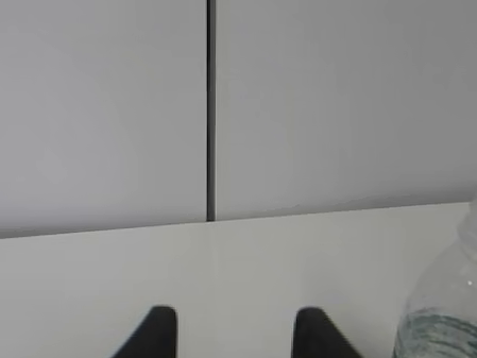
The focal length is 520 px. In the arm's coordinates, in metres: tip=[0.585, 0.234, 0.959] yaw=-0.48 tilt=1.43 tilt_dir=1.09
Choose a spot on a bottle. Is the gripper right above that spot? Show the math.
Bottle: at (471, 327)
Going straight down, the gripper lands: below the picture
Offset right in the picture ~ 0.106 m
Offset up in the picture ~ 0.089 m
Picture right, in the arm's axes = (cos(yaw), sin(yaw)) = (cos(-0.48), sin(-0.48)) = (0.887, -0.462)
Picture up, in the arm's axes = (-sin(yaw), cos(yaw)) = (0.462, 0.887)
Move = offset right * picture right + offset up * picture up = 0.106 * (0.887, -0.462) + 0.089 * (0.462, 0.887) = (0.135, 0.030) m
New position = tip + move = (0.585, 0.234) + (0.135, 0.030) = (0.720, 0.264) m
Length of the move = sqrt(0.135**2 + 0.030**2) = 0.138 m
Lined up (within 0.02 m)? 0.138 >= 0.02, so no
